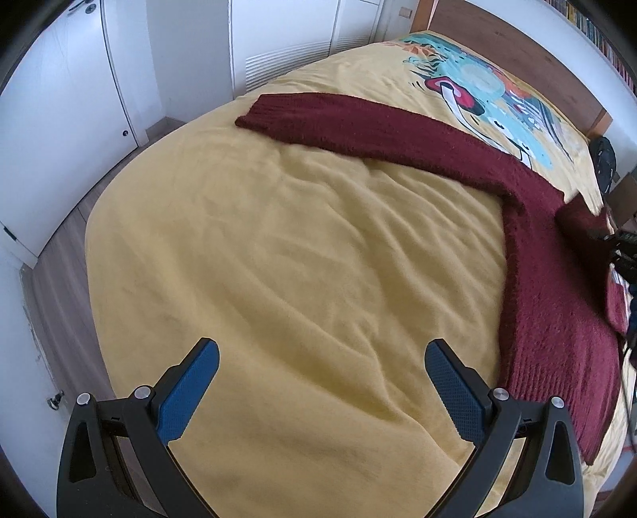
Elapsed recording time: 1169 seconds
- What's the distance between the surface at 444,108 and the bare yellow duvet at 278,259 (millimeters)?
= 477
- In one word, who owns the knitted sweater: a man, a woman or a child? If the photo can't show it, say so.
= Unknown
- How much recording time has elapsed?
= 1169 seconds
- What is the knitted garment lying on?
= On the bed
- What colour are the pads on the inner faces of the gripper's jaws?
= The pads are dark blue.
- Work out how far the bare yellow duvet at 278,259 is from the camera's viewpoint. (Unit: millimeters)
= 208
